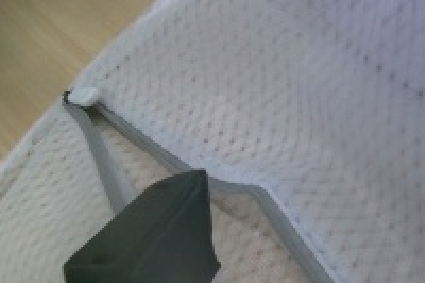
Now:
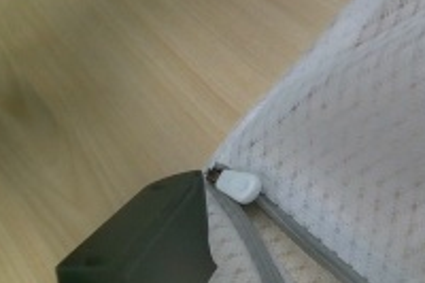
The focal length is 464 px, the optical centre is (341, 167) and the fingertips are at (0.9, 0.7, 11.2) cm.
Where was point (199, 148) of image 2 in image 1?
[61, 83]
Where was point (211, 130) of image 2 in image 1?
[71, 70]
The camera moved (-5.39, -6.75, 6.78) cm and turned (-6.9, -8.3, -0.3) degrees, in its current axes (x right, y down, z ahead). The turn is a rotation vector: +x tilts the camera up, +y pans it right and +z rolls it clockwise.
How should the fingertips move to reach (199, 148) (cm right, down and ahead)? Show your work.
Match in image 1: (61, 83)
Lens distortion: small
Without the rotation = (61, 83) rotated by (6.9, 8.3, 0.3) degrees = (140, 31)
Disparity in y = 31 - 148 = -117 px
Pixels from centre = 31 - 167 = -136 px
Depth = (focal length · move down - pixels from centre · move ahead) / disparity = (464 · (-6.75) - (-136) · 6.78) / (-117) = (-3132 - (-922.08)) / (-117) = -2209.92 / (-117) = 18.9 cm
Right of the camera = (x - centre x) · depth / focal length = (199 - 341) · 18.9 / 464 = -5.8 cm
Down from the camera = (y - centre y) · depth / focal length = (148 - 167) · 18.9 / 464 = -0.8 cm
From the fingertips = (right, down, depth) - fingertips = (-5.8, -0.8, 18.9) - (0.9, 0.7, 11.2) = (-6.7, -1.5, 7.7) cm
Would closing now pinch that exact spot? no
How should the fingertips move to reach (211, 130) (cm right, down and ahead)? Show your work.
Match in image 1: (71, 70)
Lens distortion: small
Without the rotation = (71, 70) rotated by (6.9, 8.3, 0.3) degrees = (148, 18)
Disparity in y = 18 - 130 = -112 px
Pixels from centre = 18 - 167 = -149 px
Depth = (focal length · move down - pixels from centre · move ahead) / disparity = (464 · (-6.75) - (-149) · 6.78) / (-112) = (-3132 - (-1010.22)) / (-112) = -2121.78 / (-112) = 18.9 cm
Right of the camera = (x - centre x) · depth / focal length = (211 - 341) · 18.9 / 464 = -5.3 cm
Down from the camera = (y - centre y) · depth / focal length = (130 - 167) · 18.9 / 464 = -1.5 cm
From the fingertips = (right, down, depth) - fingertips = (-5.3, -1.5, 18.9) - (0.9, 0.7, 11.2) = (-6.2, -2.2, 7.7) cm
Would closing now pinch that exact spot? no
